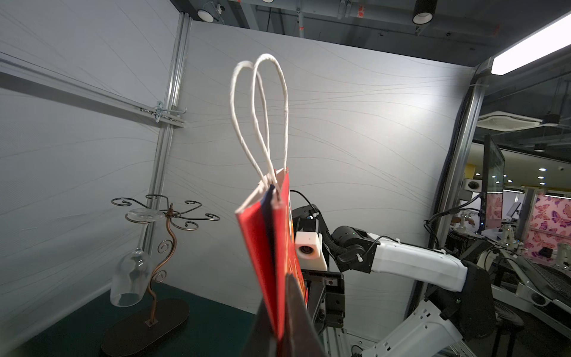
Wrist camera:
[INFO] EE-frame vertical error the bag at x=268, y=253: 3.1 cm up
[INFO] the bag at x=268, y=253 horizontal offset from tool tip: 0.5 cm to the left
